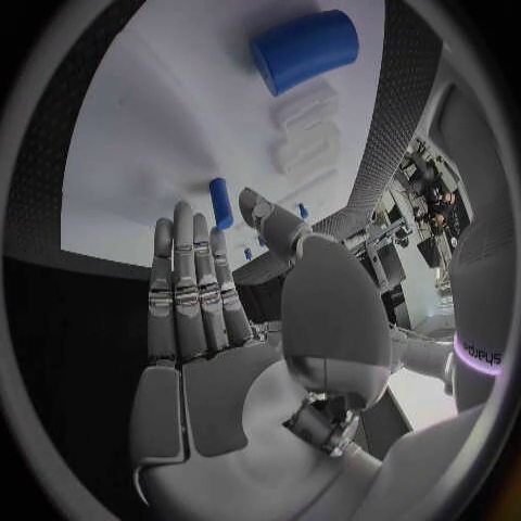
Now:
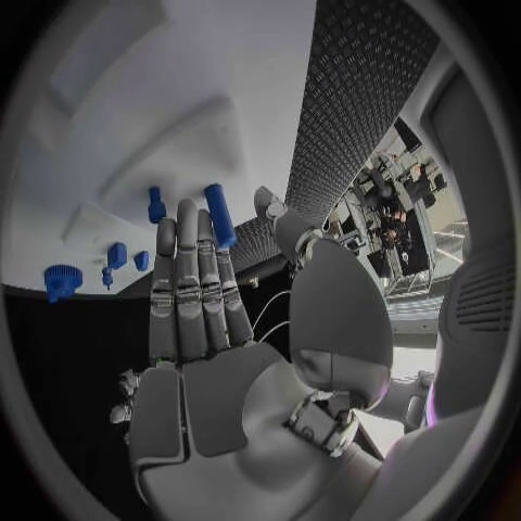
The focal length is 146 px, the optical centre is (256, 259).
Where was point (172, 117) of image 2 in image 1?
[316, 153]
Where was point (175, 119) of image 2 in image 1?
[317, 154]
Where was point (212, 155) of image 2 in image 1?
[325, 171]
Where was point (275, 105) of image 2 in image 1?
[354, 145]
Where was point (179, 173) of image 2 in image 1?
[309, 179]
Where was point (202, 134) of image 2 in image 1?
[324, 161]
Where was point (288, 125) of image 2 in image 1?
[358, 152]
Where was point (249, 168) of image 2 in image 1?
[337, 176]
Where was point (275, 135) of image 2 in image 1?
[351, 158]
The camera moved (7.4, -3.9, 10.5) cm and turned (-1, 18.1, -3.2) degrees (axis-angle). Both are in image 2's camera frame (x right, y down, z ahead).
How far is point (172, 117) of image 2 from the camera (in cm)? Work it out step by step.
Same point in image 1: (316, 153)
Lens distortion: too large to triangulate
Depth by eye: about 5.7 cm
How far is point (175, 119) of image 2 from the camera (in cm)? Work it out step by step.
Same point in image 1: (317, 154)
Lens distortion: too large to triangulate
Depth by eye: about 5.9 cm
